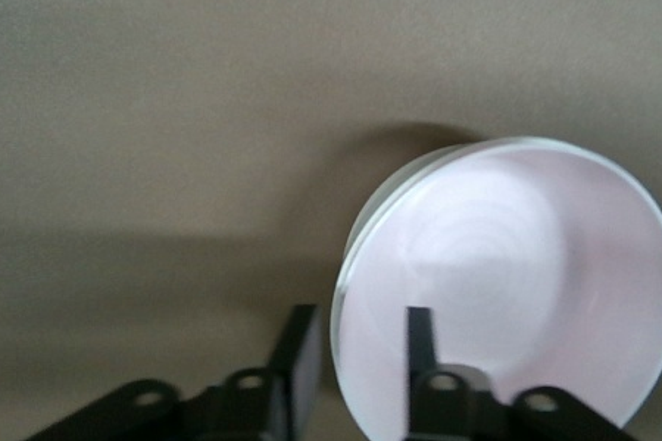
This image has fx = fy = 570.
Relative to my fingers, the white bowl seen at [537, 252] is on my right.
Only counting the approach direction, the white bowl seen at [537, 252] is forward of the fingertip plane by 47 millimeters.
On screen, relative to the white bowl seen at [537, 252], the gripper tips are lower.
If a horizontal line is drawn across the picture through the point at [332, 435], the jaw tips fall above it.
